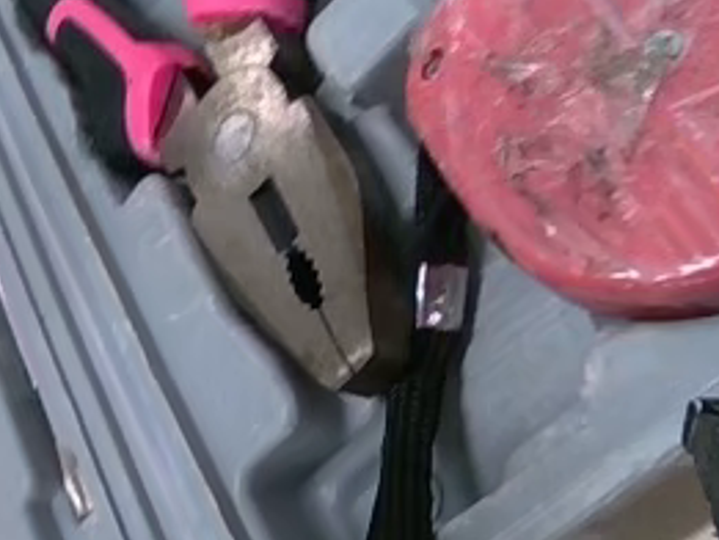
Measured from the camera, the tape measure at pixel 706,37 is 4.5 inches away.
The scene depth at pixel 648,141 is 4.6 inches.
In this image, the depth of pixel 6,271 is roughly 7.3 inches.
From the viewpoint of this photo, pixel 257,45 is 6.4 inches away.
As the crow flies, pixel 257,45 to the tape measure at pixel 706,37 is 2.7 inches.
